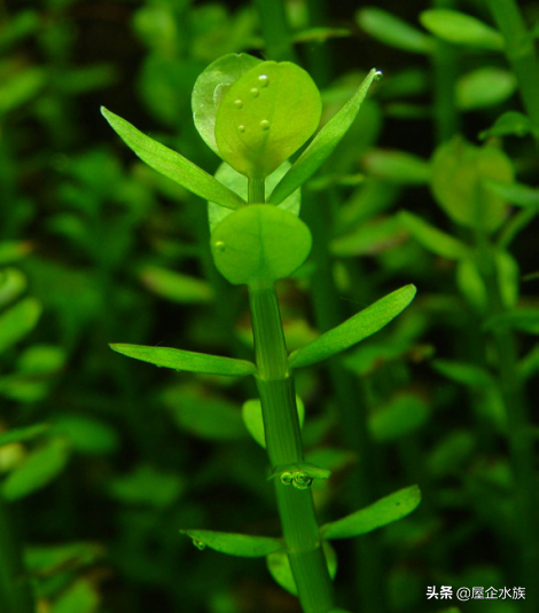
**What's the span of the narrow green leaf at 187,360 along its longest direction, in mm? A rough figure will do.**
approximately 17 mm

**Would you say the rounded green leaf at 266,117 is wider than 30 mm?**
no

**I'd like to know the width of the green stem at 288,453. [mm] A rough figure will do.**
approximately 4 mm

